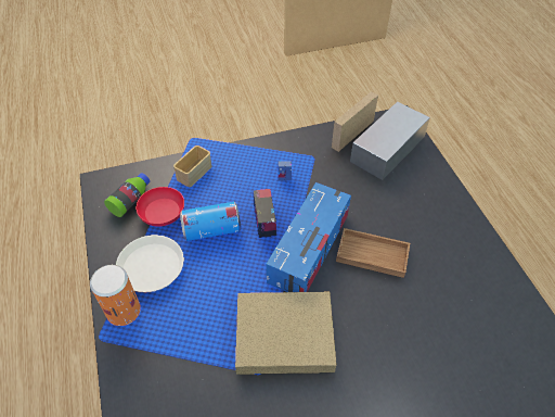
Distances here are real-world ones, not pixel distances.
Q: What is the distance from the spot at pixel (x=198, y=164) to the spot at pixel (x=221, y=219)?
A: 184 millimeters
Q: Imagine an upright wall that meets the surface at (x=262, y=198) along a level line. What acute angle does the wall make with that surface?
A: 90°
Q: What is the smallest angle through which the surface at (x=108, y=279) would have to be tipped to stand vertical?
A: 90°
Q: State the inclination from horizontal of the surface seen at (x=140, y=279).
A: 0°
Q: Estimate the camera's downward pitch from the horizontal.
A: 51°
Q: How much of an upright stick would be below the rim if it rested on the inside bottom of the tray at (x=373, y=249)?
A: 16 millimeters
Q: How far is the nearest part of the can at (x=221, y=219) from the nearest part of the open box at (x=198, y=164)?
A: 104 millimeters
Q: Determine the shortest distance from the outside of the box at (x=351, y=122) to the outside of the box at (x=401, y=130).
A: 38 millimeters
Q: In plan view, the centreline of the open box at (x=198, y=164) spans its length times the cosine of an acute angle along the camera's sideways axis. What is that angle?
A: 56°
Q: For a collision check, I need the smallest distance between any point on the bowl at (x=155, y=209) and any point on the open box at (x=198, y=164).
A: 41 millimeters
